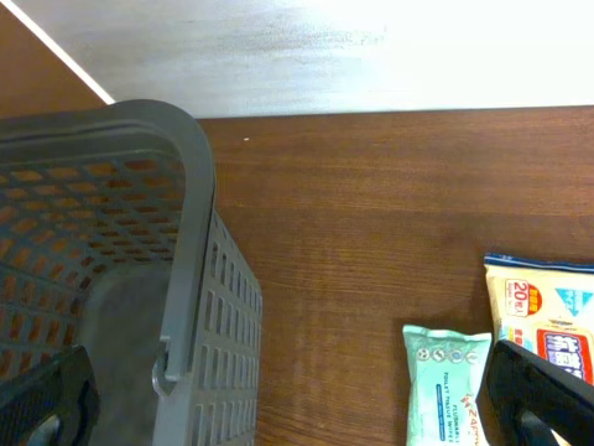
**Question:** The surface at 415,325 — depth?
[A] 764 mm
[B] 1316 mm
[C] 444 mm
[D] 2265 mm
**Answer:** C

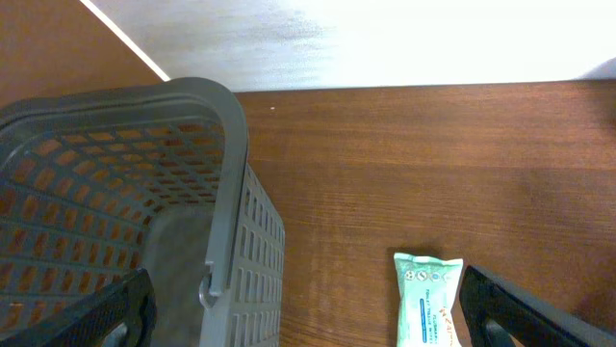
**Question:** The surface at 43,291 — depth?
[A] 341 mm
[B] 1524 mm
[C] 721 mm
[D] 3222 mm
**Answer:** A

